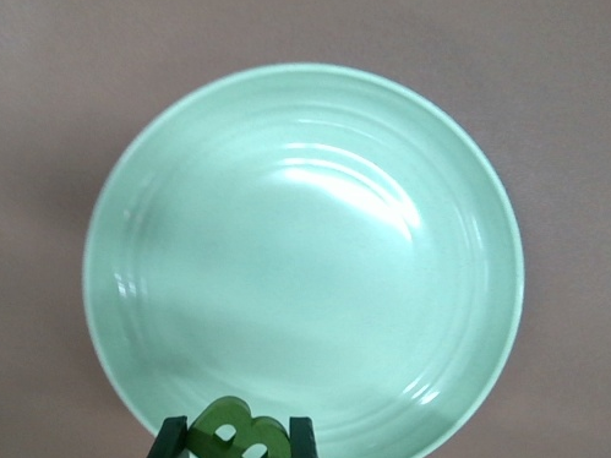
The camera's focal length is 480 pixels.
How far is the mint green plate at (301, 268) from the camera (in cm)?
21.4
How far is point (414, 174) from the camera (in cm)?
21.6
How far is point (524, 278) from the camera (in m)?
0.229
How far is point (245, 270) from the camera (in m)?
0.232
